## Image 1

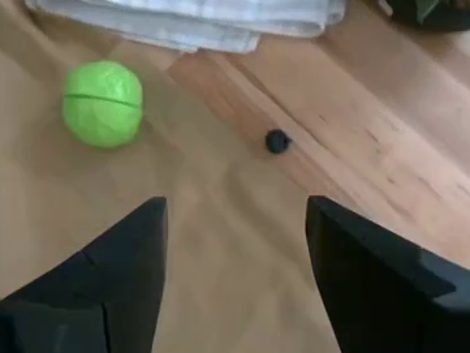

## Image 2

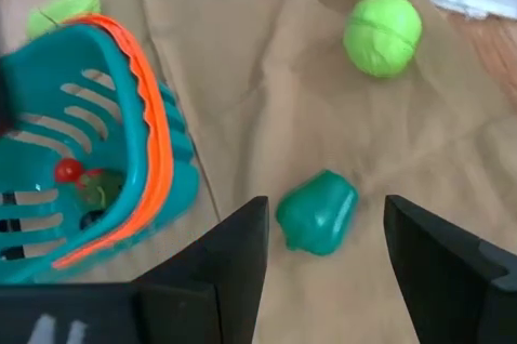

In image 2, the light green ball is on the right.
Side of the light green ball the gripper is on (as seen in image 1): right
